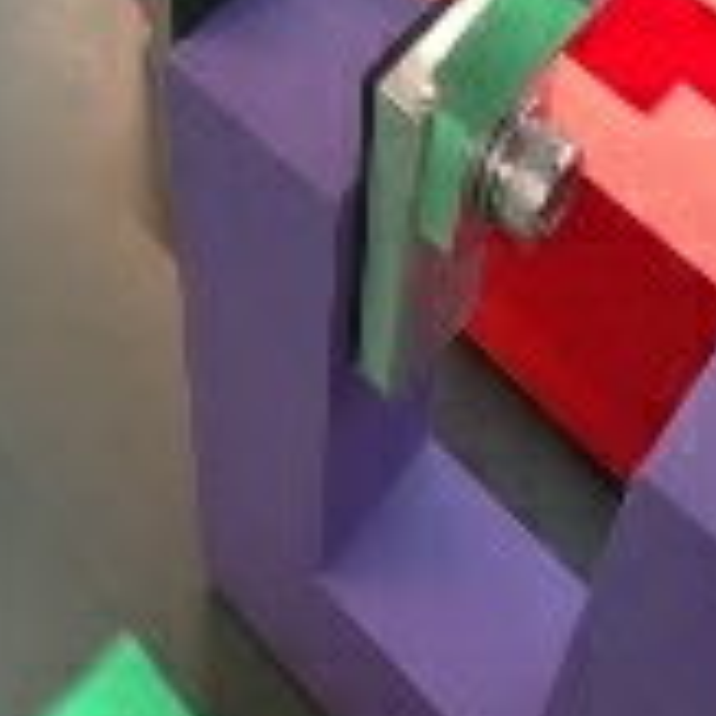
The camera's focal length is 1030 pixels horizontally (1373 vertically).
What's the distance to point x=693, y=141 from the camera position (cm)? 20.1 cm
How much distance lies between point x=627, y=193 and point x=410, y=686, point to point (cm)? 7.8 cm
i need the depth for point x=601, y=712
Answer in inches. 5.5 in
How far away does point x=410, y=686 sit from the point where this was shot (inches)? 7.0 in
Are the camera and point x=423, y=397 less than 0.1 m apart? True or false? False
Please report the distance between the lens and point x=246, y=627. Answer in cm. 20.5 cm
